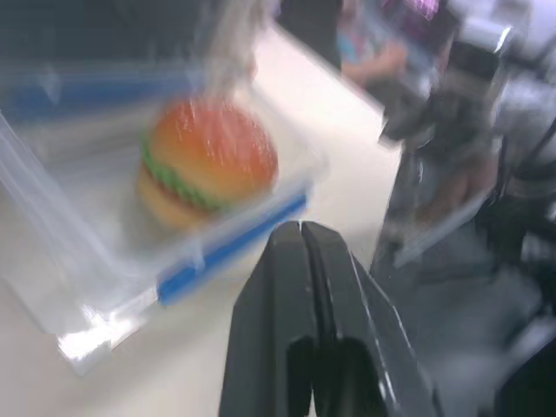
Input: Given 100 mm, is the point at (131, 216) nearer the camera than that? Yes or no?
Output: no
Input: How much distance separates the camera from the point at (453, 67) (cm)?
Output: 24.4 cm
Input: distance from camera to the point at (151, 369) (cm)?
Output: 18.8 cm
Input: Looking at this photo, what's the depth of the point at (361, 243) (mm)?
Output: 351 mm
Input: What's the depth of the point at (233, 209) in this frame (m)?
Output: 0.229 m
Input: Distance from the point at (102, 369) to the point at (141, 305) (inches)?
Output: 1.5 in
